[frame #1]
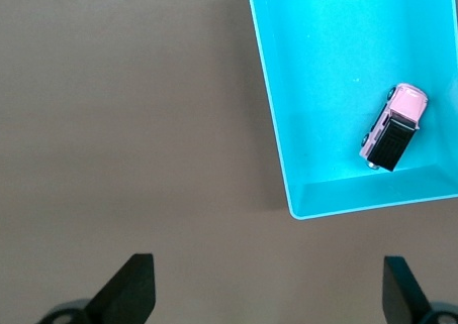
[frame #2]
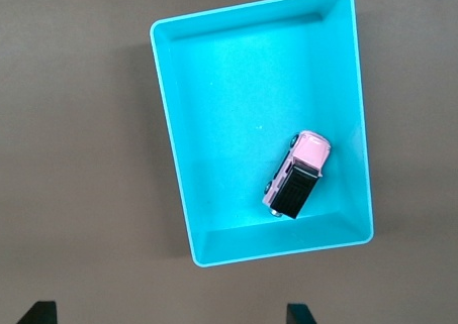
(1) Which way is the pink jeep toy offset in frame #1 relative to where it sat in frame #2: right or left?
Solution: right
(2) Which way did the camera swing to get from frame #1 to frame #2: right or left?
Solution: right
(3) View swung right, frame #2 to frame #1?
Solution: no
